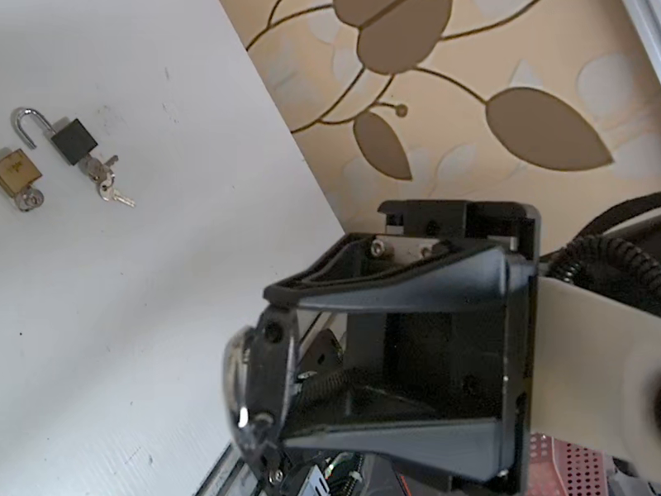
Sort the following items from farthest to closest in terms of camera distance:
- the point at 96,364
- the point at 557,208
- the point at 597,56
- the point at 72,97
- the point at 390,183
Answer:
the point at 390,183, the point at 557,208, the point at 597,56, the point at 72,97, the point at 96,364

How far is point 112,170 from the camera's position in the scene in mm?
473

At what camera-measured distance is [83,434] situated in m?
0.39

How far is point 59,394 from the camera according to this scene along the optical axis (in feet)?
1.26

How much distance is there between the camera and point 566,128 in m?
0.70

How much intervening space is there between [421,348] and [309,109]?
2.075ft

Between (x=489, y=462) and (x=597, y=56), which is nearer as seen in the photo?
(x=489, y=462)

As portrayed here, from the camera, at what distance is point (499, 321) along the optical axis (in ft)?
0.64

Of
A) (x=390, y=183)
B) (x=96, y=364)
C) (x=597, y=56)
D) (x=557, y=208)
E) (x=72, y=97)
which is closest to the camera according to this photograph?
(x=96, y=364)

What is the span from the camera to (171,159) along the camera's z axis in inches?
21.55

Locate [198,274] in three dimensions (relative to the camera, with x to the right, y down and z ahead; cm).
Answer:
(-13.1, 2.4, 53.1)

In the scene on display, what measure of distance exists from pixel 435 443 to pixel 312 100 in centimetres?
67.4

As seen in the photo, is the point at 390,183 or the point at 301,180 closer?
the point at 301,180

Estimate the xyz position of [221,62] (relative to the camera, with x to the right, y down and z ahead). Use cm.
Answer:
(-13.8, -21.6, 66.5)

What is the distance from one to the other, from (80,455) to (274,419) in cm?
30.6

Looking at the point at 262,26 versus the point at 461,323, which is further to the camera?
the point at 262,26

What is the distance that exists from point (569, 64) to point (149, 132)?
0.48 metres

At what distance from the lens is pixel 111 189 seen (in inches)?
18.64

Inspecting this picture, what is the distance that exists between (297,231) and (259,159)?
95 mm

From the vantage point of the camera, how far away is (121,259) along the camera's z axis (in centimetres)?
46.1

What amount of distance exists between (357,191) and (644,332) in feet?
2.22

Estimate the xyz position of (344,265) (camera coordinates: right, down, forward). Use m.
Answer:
(0.004, 0.005, 0.203)

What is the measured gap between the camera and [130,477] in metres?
0.41
